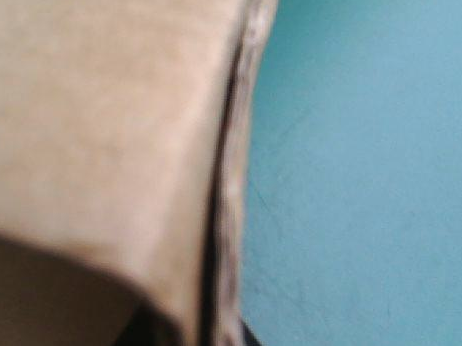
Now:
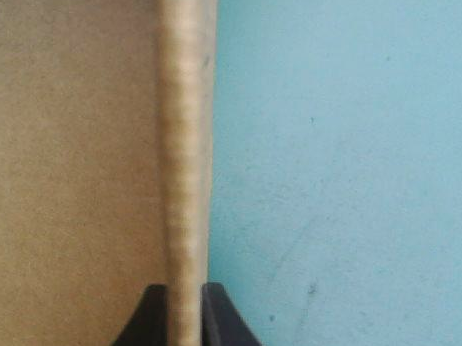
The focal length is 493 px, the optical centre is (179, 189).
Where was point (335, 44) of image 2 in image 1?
out of view
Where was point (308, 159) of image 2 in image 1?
out of view
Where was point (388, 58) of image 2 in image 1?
out of view
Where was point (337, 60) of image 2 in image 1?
out of view
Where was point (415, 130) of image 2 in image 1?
out of view
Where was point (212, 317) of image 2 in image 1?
on the gripper
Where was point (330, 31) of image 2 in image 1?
out of view
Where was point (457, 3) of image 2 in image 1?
out of view
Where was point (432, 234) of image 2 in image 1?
out of view
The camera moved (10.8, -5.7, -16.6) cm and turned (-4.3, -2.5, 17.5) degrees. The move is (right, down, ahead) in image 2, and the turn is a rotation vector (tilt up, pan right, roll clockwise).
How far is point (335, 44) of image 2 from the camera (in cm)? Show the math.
Match in image 1: out of view, so can't triangulate
Depth by eye ≈ 44.0 cm
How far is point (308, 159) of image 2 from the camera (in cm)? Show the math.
Match in image 1: out of view, so can't triangulate
Depth by eye ≈ 41.2 cm
